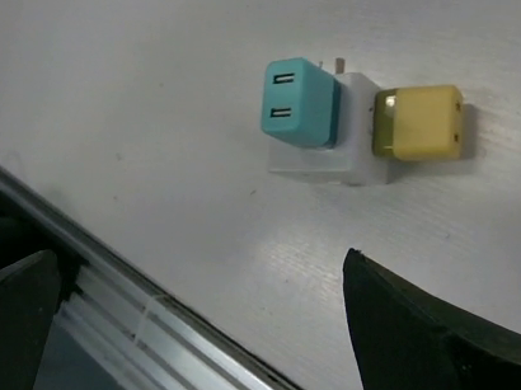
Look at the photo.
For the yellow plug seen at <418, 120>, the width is 0.048 meters.
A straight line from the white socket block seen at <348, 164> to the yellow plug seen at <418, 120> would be 0.047 meters long.
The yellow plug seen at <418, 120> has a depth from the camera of 0.283 meters.
